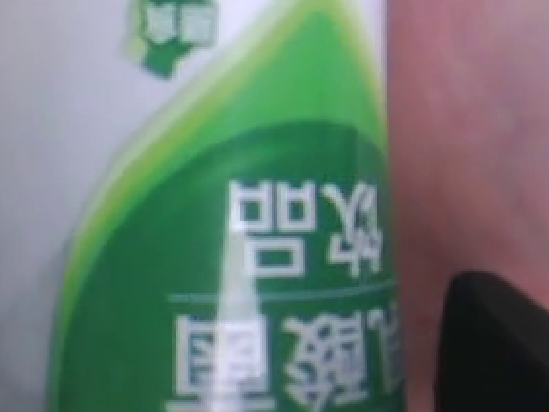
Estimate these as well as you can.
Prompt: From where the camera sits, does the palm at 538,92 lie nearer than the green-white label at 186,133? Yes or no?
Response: no

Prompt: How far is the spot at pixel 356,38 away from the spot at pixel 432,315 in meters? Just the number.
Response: 0.061

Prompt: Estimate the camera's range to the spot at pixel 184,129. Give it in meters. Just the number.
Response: 0.091

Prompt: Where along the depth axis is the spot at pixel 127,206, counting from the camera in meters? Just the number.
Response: 0.091

